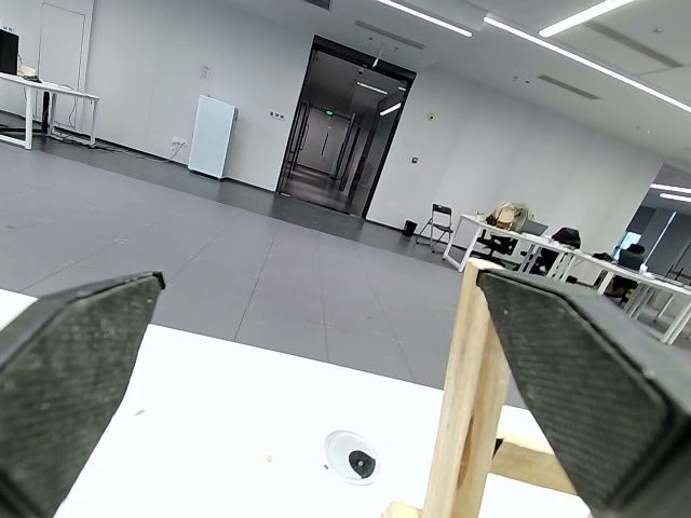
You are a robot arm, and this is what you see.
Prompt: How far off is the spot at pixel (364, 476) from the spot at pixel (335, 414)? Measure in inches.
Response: 2.8 in

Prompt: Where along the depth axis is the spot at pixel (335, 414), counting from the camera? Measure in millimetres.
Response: 363 mm

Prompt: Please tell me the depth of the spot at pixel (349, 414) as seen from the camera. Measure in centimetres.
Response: 36.9 cm

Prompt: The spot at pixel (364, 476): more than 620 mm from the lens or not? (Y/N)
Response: N

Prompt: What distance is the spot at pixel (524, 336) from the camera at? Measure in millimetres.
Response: 76 mm

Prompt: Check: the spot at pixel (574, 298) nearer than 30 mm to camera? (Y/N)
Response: N

